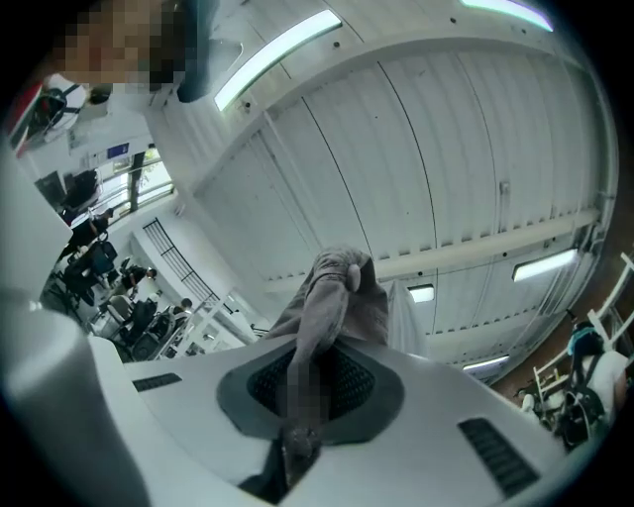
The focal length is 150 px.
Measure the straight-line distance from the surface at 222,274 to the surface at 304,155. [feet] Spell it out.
twenty-five feet

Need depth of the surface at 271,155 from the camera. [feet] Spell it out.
four feet

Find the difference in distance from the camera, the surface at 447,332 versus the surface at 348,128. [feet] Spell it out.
three feet

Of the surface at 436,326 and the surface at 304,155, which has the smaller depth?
the surface at 304,155

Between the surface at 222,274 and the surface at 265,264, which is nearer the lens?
the surface at 265,264

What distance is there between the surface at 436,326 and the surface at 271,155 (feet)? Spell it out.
eleven feet

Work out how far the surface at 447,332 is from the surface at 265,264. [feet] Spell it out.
eleven feet

